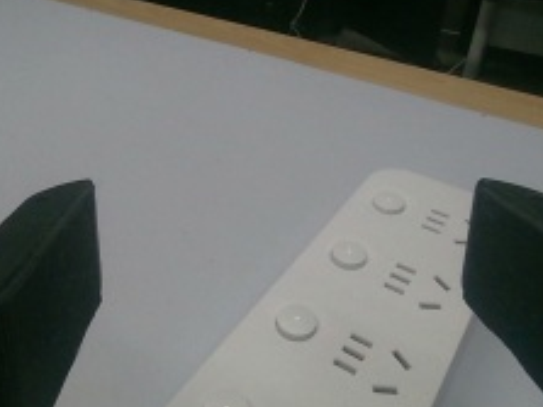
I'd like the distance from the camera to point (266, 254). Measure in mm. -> 266 mm.
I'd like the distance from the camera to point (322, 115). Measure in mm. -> 385 mm.
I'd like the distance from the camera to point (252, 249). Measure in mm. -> 267 mm.
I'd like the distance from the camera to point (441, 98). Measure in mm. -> 431 mm.
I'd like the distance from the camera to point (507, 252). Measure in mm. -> 91 mm.
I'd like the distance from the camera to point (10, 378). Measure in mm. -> 63 mm.
